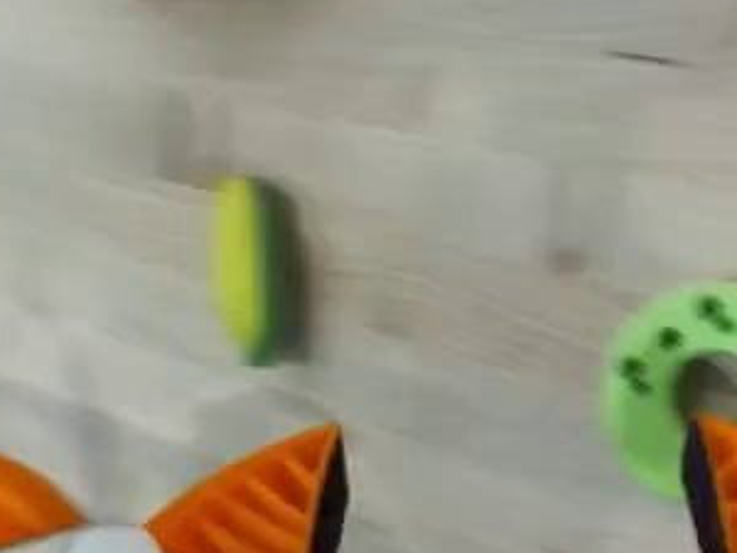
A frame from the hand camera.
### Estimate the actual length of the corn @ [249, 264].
8.8 centimeters.

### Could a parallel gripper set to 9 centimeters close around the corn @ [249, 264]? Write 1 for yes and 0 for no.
1

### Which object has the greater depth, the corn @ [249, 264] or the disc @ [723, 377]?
The corn.

